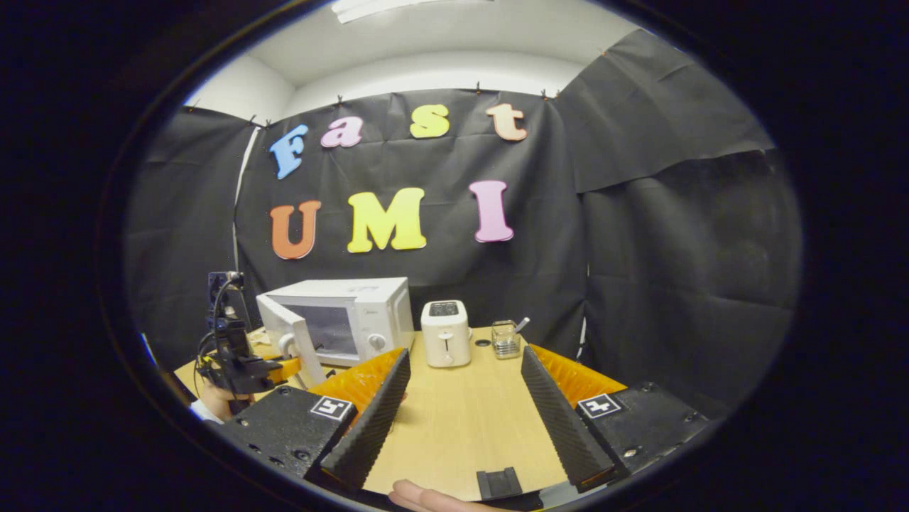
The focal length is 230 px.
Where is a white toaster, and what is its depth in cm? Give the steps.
Location: (446, 331)
Endpoints: (423, 336), (470, 331)
Apparent size = √((470 − 423)² + (336 − 331)²) = 47 px
Real size ≈ 12.6 cm
Depth = focal length × real size / apparent size = 230 × 12.6 / 47 = 61.7 cm
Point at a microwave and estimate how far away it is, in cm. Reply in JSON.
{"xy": [355, 310], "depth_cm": 49.3}
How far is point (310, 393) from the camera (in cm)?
6.7
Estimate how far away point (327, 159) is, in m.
0.913
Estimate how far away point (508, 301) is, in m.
0.984
